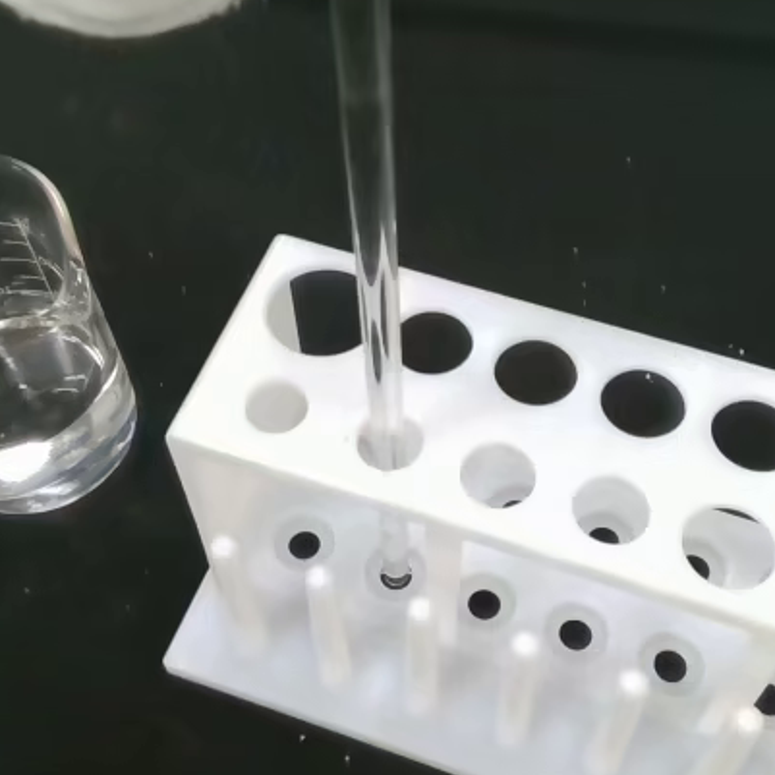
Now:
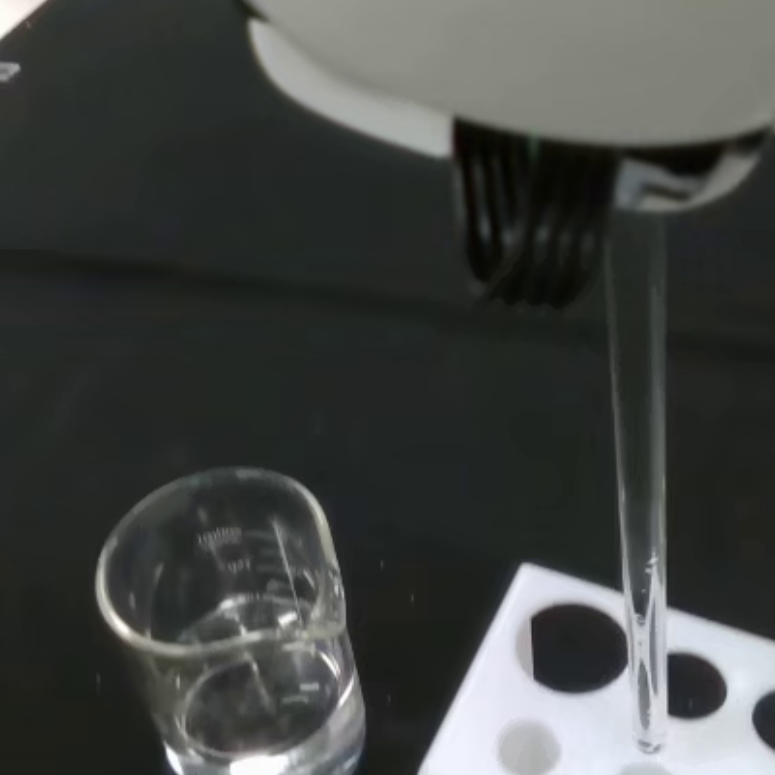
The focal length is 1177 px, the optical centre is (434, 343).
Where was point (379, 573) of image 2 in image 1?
[144, 261]
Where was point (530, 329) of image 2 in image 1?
out of view
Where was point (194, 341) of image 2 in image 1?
out of view
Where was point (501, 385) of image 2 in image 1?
[265, 61]
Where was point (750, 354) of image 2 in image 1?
[521, 20]
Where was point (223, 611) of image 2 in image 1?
out of view
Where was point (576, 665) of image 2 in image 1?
[329, 335]
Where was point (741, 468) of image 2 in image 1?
[508, 138]
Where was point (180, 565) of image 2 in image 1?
out of view
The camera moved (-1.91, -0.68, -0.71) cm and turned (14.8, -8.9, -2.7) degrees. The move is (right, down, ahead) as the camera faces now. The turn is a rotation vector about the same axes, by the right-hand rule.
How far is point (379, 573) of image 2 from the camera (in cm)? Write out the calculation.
In image 1: (144, 261)
Lens distortion: small
Without the rotation = (144, 261) rotated by (-14.8, 8.9, 2.7) degrees = (327, 557)
Parallax in x = 327 - 379 = -52 px
Pixels from centre = 327 - 434 = -107 px
Depth = (focal length * move right - pixels from centre * move ahead) / parallax = (1177 * (-1.91) - (-107) * (-0.71)) / (-52) = (-2248.07 - 75.97) / (-52) = -2324.04 / (-52) = 44.7 cm
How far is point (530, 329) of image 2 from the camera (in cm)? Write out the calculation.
In image 1: out of view, so can't triangulate
Depth ~ 54.9 cm
